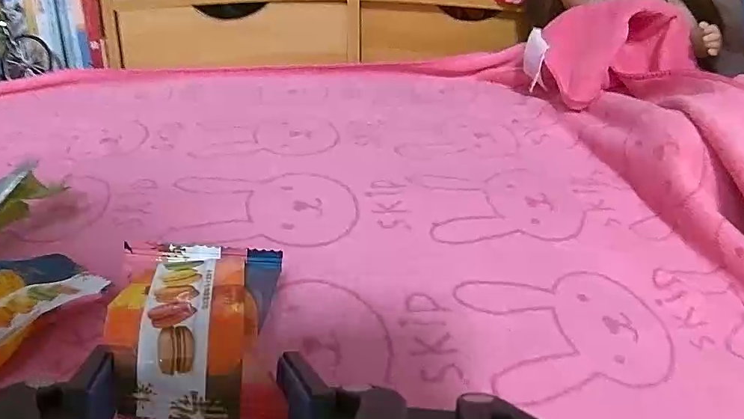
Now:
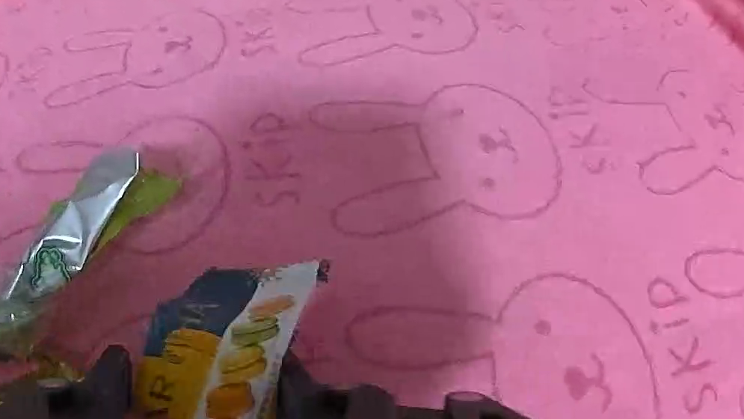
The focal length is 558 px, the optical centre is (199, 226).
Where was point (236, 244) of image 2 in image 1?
[91, 244]
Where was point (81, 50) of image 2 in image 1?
[43, 136]
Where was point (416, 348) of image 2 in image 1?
hidden
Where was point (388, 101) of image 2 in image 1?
[237, 179]
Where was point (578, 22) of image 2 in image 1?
[429, 140]
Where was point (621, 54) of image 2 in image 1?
[457, 160]
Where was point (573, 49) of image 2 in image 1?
[413, 156]
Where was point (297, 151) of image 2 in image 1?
[157, 201]
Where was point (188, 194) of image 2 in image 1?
[74, 216]
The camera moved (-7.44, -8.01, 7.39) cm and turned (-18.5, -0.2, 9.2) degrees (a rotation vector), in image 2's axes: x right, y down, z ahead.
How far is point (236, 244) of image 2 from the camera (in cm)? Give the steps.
In image 1: (91, 244)
Lens distortion: small
Without the rotation = (91, 244) rotated by (18.5, 0.2, -9.2) degrees = (79, 78)
Parallax in y = 78 - 244 = -166 px
Pixels from centre = 78 - 226 = -148 px
Depth = (focal length * move down - pixels from centre * move ahead) / parallax = (558 * (-8.01) - (-148) * 7.39) / (-166) = (-4469.58 - (-1093.72)) / (-166) = -3375.86 / (-166) = 20.3 cm
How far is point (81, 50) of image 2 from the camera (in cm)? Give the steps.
In image 1: (43, 136)
Lens distortion: too large to triangulate
Depth: about 32.1 cm
